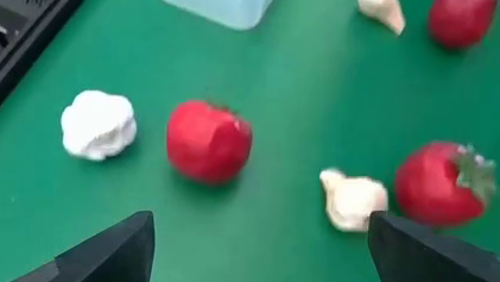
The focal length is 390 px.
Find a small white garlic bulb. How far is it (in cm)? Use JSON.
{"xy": [358, 194], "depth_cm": 29.7}
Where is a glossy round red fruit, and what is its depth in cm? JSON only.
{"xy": [463, 8], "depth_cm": 38.6}
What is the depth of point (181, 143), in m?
0.291
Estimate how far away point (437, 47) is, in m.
0.433
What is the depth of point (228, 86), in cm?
38.5
